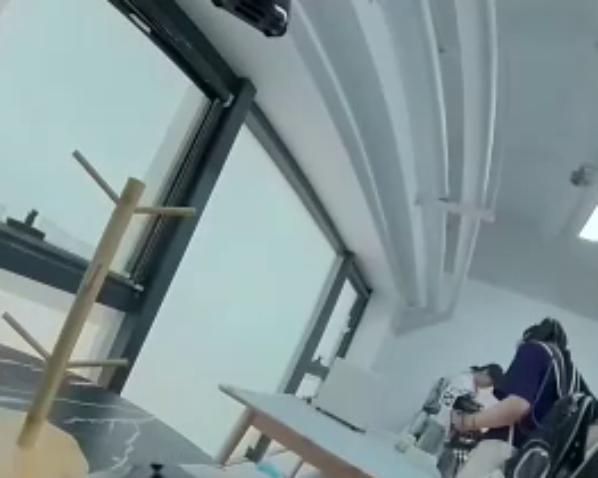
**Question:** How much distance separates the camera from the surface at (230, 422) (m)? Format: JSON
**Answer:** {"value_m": 1.905}

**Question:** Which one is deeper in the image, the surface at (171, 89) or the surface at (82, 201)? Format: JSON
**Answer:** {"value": "surface at (171, 89)"}

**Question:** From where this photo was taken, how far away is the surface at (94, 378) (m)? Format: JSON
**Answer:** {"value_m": 0.935}

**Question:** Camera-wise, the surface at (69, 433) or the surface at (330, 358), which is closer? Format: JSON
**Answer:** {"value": "surface at (69, 433)"}

